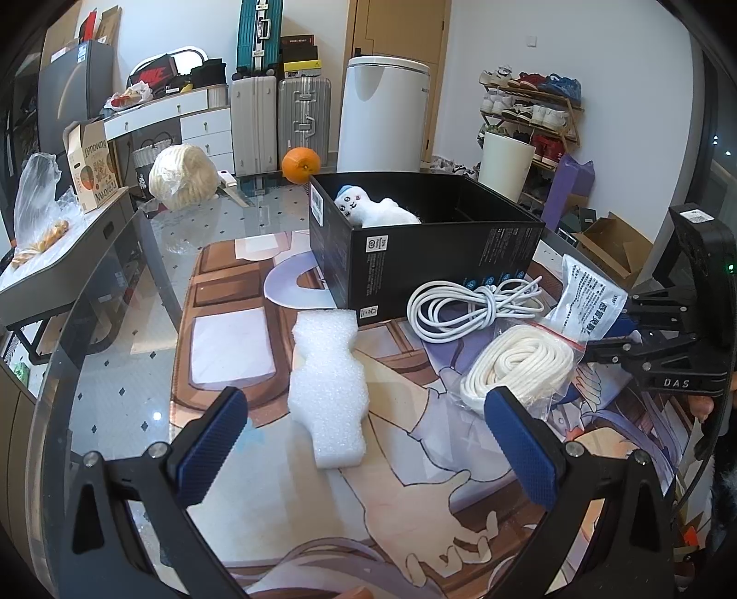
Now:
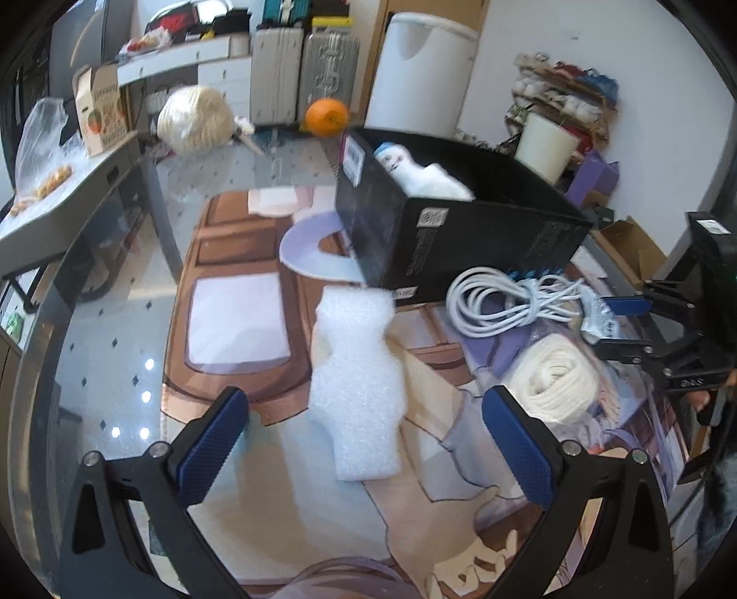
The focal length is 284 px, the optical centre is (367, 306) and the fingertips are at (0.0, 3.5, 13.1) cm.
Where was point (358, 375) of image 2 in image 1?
[326, 377]
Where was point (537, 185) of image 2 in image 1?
[488, 199]
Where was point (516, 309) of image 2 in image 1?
[475, 313]
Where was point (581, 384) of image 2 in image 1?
[544, 362]
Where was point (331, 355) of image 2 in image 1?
[304, 364]
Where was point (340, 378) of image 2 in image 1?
[311, 380]
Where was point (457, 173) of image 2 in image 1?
[412, 201]
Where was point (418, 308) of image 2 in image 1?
[385, 324]
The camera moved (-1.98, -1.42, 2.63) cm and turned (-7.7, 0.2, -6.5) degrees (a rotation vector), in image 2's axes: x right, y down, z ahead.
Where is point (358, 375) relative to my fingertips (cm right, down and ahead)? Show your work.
Same point in image 1: (326, 377)
Lens distortion: small
Without the rotation = (326, 377) rotated by (7.7, -0.2, 6.5) degrees = (320, 333)
Disparity in y = 333 - 375 = -42 px
Pixels from centre = 333 - 306 = 27 px
Depth = (focal length * move down - pixels from centre * move ahead) / disparity = (284 * (-1.42) - 27 * 2.63) / (-42) = (-403.28 - 71.01) / (-42) = -474.29 / (-42) = 11.3 cm
Right of the camera = (x - centre x) * depth / focal length = (358 - 367) * 11.3 / 284 = -0.4 cm
Down from the camera = (y - centre y) * depth / focal length = (375 - 306) * 11.3 / 284 = 2.7 cm
From the fingertips = (right, down, depth) - fingertips = (-0.4, 2.7, 11.3) - (0.0, 3.5, 13.1) = (-0.4, -0.8, -1.8) cm
If I closed now, would that point be between the fingertips? maybe
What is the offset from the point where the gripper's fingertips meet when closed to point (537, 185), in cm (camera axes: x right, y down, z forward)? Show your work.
Same point in image 1: (488, 199)
Lens distortion: too large to triangulate
Depth by eye ≈ 20.8 cm
Right of the camera ≈ 15.6 cm
Down from the camera ≈ -11.1 cm
From the fingertips = (right, down, depth) - fingertips = (15.6, -11.1, 20.8) - (0.0, 3.5, 13.1) = (15.6, -14.6, 7.7) cm
If I closed now, would that point be between the fingertips? no
